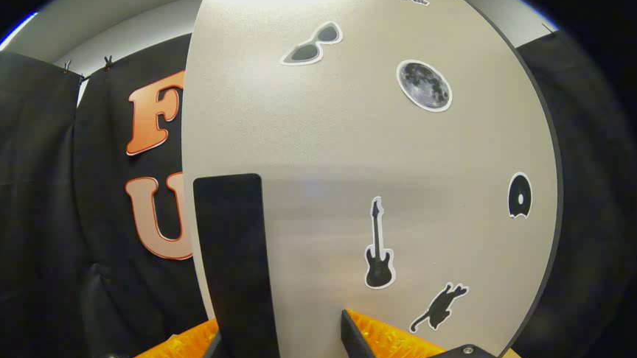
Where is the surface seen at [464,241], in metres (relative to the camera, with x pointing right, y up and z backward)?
(0.119, -0.051, -0.156)

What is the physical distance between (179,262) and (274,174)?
48.1cm

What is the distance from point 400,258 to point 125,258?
586mm

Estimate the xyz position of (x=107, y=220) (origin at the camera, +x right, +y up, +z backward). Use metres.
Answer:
(-0.511, -0.097, -0.398)

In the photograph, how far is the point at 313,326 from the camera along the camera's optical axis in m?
0.130

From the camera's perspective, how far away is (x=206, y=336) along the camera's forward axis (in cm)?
9.0

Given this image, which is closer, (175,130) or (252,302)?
(252,302)

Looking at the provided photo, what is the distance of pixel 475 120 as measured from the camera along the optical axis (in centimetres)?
16.6

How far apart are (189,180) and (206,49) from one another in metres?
0.111

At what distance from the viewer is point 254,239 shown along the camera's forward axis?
0.352ft

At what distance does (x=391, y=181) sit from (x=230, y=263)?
108 millimetres

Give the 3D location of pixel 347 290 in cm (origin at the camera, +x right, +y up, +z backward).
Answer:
(2.1, -8.0, -13.6)

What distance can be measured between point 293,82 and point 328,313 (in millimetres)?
173

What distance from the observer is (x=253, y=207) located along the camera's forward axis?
0.352 feet

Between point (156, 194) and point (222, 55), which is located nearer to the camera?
point (222, 55)

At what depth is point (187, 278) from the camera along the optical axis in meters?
0.441

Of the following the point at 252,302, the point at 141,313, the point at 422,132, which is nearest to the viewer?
the point at 252,302

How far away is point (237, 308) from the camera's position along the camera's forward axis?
0.103m

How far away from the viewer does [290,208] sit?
5.21 inches

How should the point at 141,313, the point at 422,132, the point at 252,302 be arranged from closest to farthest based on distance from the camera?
the point at 252,302 < the point at 422,132 < the point at 141,313

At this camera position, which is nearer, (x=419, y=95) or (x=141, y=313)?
(x=419, y=95)

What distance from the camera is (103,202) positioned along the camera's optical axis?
40.5cm

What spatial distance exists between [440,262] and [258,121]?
0.167m
